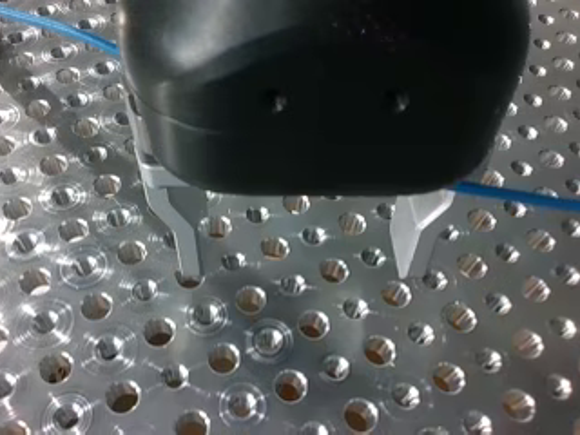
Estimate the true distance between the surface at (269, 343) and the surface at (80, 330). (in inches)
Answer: approx. 2.1in
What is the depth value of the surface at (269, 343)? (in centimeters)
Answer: approx. 15.7cm
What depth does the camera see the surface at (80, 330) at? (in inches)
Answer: approx. 6.0in
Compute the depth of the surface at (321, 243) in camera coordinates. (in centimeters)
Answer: approx. 17.9cm
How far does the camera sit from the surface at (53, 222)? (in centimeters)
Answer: approx. 17.2cm
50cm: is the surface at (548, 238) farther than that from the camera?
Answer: no
